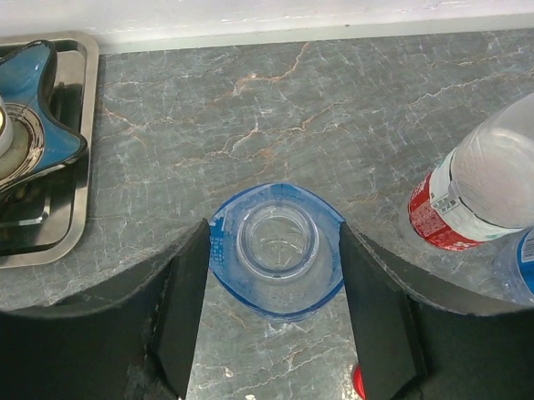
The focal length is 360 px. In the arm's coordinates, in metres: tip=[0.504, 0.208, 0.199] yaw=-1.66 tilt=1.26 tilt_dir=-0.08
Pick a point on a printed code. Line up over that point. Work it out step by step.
Printed code: pixel (529, 247)
Where the gripper would land: (282, 283)
Offset right in the image ≈ 0.185 m
Offset up in the image ≈ 0.018 m
Image right, in the arm's axes = (cos(yaw), sin(yaw)) = (cos(-1.66), sin(-1.66)) = (-0.089, -0.996)
Image up, in the arm's axes = (-sin(yaw), cos(yaw)) = (0.996, -0.089)
Move = offset right × image right + offset up × image up = 0.185 × (-0.089, -0.996) + 0.018 × (0.996, -0.089) = (0.001, -0.186) m
Goal = tip + move = (0.504, 0.208) + (0.001, -0.186) = (0.505, 0.022) m
Distance to move = √(0.001² + (-0.186)²) = 0.186 m
Lined up to begin with (within 0.02 m)? 0.186 ≥ 0.02, so no
